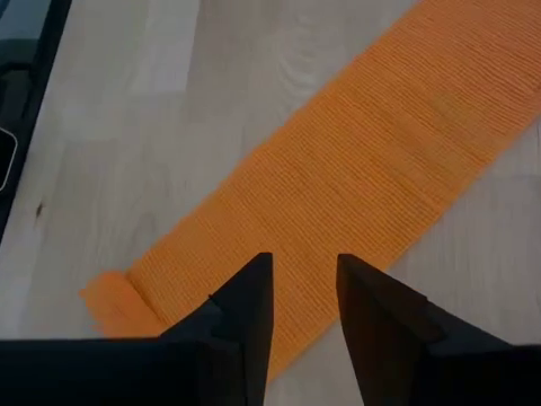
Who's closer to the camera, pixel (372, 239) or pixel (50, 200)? pixel (372, 239)
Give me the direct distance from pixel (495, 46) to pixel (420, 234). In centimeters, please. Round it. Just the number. 12
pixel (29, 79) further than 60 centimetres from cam No.
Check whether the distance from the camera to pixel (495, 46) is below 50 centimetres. Yes.
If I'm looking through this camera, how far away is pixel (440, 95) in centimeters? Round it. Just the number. 21
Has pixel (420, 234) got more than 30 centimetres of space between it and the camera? No.
